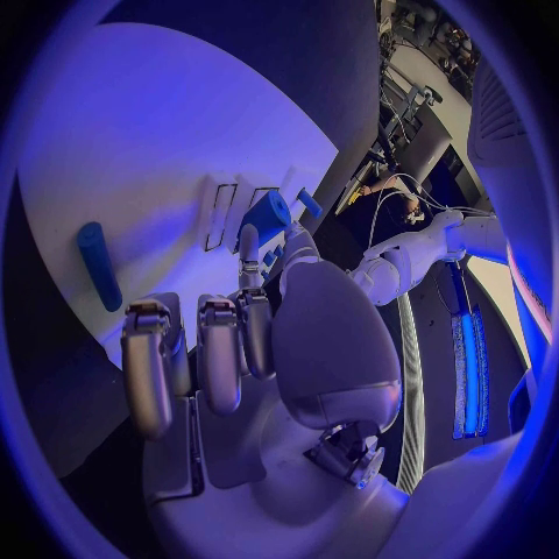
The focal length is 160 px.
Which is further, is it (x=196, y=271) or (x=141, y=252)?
(x=196, y=271)

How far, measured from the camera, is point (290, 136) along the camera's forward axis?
0.429ft

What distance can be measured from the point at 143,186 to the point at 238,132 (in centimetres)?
6.6

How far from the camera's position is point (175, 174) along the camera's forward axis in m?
0.074

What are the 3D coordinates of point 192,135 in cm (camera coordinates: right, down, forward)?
(-4.6, -6.4, 6.7)

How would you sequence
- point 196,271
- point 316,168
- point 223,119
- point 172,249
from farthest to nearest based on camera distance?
point 316,168 > point 196,271 > point 172,249 > point 223,119

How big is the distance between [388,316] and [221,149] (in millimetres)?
2636

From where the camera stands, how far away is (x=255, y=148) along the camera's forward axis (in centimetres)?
11.1

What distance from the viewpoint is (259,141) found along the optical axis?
10.8 cm

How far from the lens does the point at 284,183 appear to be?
18.2 centimetres

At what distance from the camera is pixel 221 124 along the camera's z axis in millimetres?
75

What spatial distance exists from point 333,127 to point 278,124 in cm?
13.2

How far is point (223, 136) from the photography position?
0.270 ft

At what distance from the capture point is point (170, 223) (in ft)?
0.307

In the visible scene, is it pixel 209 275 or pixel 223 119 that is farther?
pixel 209 275

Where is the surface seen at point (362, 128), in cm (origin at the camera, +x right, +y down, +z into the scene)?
(20.9, -28.6, 27.3)

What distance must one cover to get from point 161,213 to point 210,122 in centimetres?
5.4

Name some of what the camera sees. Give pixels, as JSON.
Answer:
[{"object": "blue rod", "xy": [97, 263]}]
